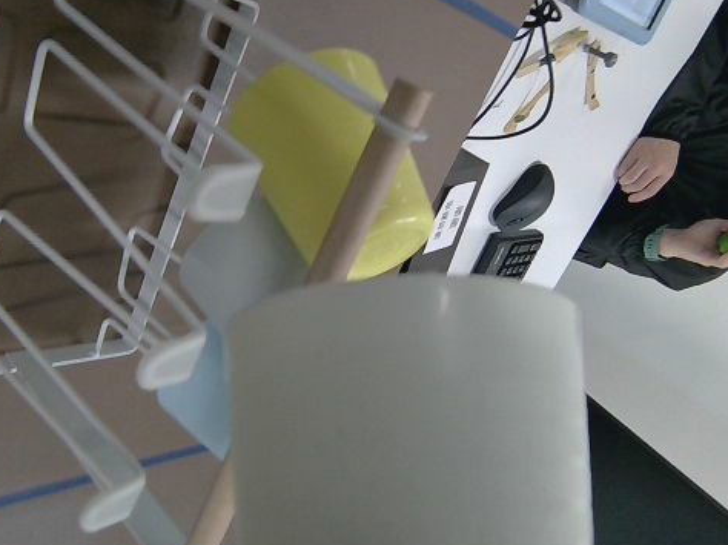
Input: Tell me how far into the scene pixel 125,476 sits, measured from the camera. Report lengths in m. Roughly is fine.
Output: 0.27m.
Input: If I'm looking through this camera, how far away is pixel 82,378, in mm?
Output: 441mm.
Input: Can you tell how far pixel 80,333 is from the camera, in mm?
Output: 422mm.
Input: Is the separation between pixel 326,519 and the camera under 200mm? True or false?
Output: True.
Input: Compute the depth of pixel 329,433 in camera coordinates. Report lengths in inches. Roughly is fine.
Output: 4in.
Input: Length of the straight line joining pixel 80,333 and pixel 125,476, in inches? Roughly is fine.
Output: 7in.
